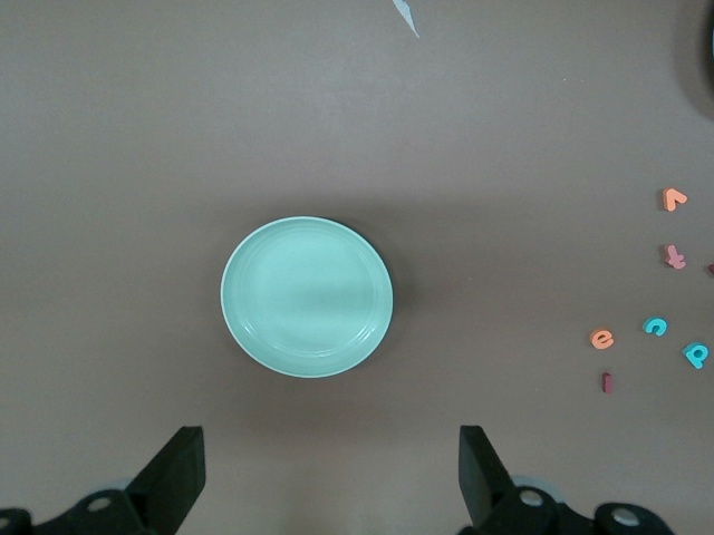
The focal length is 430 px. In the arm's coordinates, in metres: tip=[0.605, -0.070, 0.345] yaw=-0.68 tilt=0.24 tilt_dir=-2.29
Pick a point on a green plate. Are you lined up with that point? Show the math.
Green plate: at (306, 287)
Where the gripper would land: (353, 233)
Gap right in the image ≈ -0.057 m
Gap up in the image ≈ -0.068 m
Image right, in the arm's axes = (cos(yaw), sin(yaw)) = (cos(-0.68), sin(-0.68)) = (0.778, -0.629)
Image up, in the arm's axes = (-sin(yaw), cos(yaw)) = (0.629, 0.778)
Move = gap right × image right + gap up × image up = -0.057 × (0.778, -0.629) + (-0.068) × (0.629, 0.778) = (-0.087, -0.017) m
Target = tip + move = (0.605, -0.070) + (-0.087, -0.017) = (0.518, -0.087) m
Length of the move = √((-0.087)² + (-0.017)²) = 0.089 m
Lined up (within 0.02 m)? 0.089 ≥ 0.02, so no
